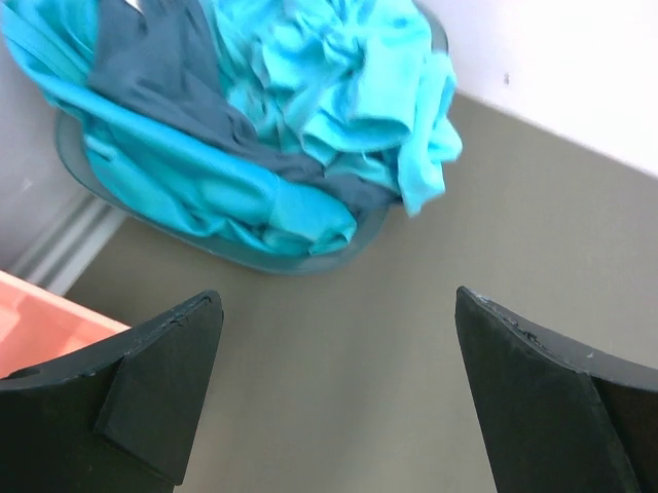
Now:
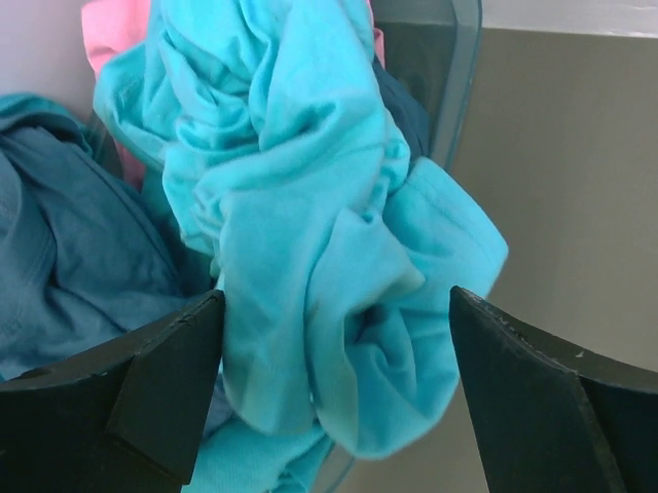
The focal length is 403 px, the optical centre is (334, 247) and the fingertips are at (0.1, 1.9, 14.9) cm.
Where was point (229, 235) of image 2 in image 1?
[369, 62]
